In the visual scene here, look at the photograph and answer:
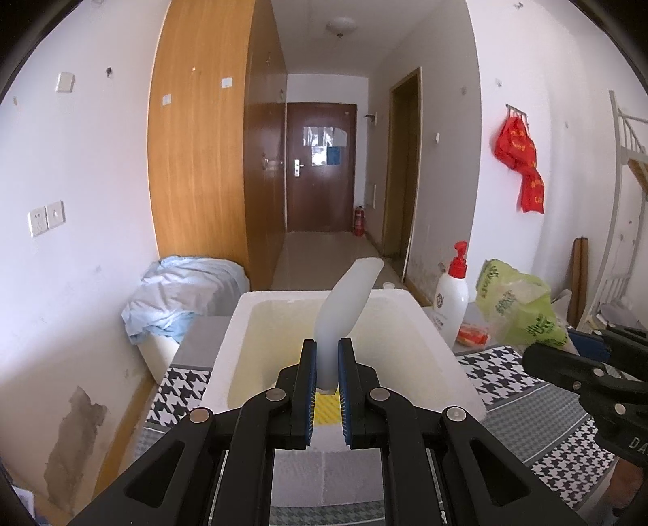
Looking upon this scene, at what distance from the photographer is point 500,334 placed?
0.331ft

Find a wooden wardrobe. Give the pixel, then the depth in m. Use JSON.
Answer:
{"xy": [203, 142], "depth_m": 1.036}

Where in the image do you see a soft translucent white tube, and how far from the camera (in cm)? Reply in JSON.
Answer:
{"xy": [350, 300], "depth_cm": 14.2}

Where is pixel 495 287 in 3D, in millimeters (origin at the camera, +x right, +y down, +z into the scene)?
(88, 3, 108)

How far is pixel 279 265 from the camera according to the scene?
8.735 ft

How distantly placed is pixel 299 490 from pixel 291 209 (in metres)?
3.80

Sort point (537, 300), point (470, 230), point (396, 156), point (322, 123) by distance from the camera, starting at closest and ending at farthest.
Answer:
1. point (537, 300)
2. point (470, 230)
3. point (396, 156)
4. point (322, 123)

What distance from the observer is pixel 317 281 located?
7.627 ft

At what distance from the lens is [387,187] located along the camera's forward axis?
2.62 meters

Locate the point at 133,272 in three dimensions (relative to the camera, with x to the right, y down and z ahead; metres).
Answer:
(-1.005, -0.048, 1.018)

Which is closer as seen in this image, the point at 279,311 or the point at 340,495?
the point at 340,495

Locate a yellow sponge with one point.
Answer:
[326, 409]

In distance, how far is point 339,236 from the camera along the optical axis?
12.022 feet

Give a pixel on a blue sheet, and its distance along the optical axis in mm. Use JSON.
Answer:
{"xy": [182, 291], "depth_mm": 1033}

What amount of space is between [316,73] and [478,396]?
162.92 inches

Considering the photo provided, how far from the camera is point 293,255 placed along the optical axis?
2929 mm

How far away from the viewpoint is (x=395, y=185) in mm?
2581

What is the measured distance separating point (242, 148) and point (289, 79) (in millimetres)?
2891

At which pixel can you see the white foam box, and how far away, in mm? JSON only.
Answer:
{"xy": [239, 324], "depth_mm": 205}

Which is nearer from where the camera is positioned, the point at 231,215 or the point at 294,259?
the point at 231,215

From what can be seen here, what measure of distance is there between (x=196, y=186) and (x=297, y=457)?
137.5 cm

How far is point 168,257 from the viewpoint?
4.188ft
